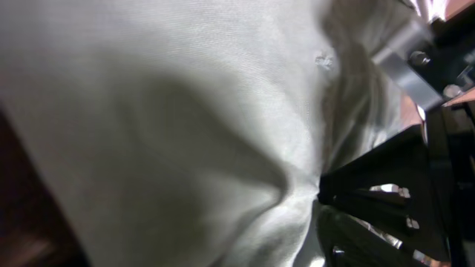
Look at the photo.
Prompt: Would you need to slide right to line up with the white garment near x=185, y=116? Answer yes or no.
Response: No

Prompt: How far must you still advance to be level with the white garment near x=185, y=116? Tell me briefly.
Response: The white garment near x=185, y=116 is 36 millimetres ahead.

Prompt: wrist cam: the white garment near x=185, y=116 above or below the jaws' center line, how far
Tell me briefly.
Response: Roughly 29 millimetres up.

